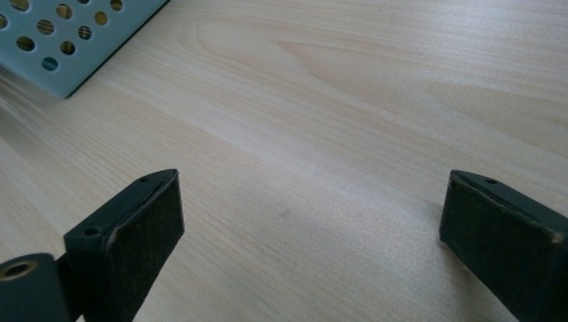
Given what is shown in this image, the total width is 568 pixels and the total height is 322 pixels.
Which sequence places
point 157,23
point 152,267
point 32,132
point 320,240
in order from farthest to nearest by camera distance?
point 157,23 → point 32,132 → point 320,240 → point 152,267

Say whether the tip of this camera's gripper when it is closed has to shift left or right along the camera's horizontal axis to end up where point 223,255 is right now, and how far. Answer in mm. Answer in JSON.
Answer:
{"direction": "left", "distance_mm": 33}

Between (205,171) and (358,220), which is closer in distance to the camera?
(358,220)

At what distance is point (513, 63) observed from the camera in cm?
12.7

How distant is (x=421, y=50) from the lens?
0.144 m

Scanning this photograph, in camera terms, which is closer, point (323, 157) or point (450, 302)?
point (450, 302)

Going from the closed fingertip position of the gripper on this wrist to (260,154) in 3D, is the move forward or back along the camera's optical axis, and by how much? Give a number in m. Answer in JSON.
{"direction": "forward", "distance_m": 0.026}

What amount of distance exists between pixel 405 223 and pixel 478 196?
0.122 feet

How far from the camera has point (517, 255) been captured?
6.3 cm

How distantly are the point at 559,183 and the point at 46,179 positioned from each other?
24.3cm

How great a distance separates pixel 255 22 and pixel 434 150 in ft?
0.453

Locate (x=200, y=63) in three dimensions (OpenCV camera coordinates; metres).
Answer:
(-0.053, -0.061, 0.183)

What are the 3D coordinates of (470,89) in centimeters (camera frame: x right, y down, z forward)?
(8.2, -3.1, 12.7)

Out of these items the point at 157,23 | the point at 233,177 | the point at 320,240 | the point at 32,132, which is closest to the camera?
the point at 320,240

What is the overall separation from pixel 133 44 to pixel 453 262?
0.239 metres

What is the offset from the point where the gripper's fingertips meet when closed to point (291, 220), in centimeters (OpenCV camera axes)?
(-0.6, 1.8, 0.6)

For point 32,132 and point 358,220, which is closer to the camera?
point 358,220

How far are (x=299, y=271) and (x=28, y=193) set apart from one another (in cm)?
16.4

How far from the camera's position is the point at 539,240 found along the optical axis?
59 mm

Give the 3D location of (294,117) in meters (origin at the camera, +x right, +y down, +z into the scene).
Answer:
(0.005, -0.021, 0.144)

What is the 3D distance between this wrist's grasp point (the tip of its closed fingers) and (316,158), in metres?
0.019

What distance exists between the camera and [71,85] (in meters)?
0.199

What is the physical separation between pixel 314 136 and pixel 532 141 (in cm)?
8.4

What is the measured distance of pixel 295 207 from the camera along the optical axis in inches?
4.76

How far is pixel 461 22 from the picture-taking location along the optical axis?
0.146 meters

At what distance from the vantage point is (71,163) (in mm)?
169

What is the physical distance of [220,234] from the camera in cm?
12.4
